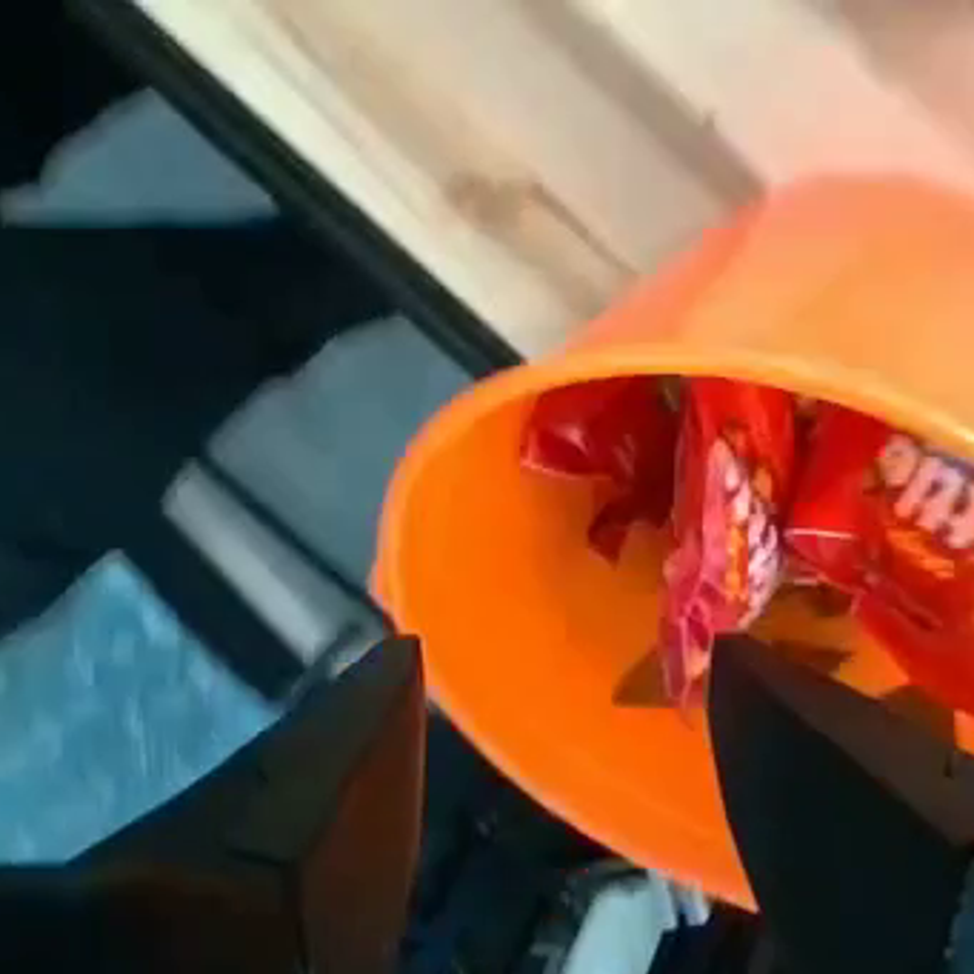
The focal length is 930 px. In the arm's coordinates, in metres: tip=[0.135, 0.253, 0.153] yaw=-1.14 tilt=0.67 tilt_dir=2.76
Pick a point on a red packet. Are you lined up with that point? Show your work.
Red packet: at (738, 441)
Going straight down, the gripper lands at: (838, 256)
Error right in the picture ≈ -0.004 m
Error up in the picture ≈ -0.025 m
Picture right, in the arm's axes = (cos(yaw), sin(yaw)) = (cos(-1.14), sin(-1.14)) = (0.418, -0.909)
Picture up, in the arm's axes = (-sin(yaw), cos(yaw)) = (0.909, 0.418)
Move = error right · picture right + error up · picture up = -0.004 · (0.418, -0.909) + (-0.025) · (0.909, 0.418) = (-0.024, -0.007) m
Target = tip + move = (0.135, 0.253) + (-0.024, -0.007) = (0.111, 0.246) m
Length of the move = √((-0.024)² + (-0.007)²) = 0.025 m
Lined up (within 0.02 m)? 0.025 ≥ 0.02, so no
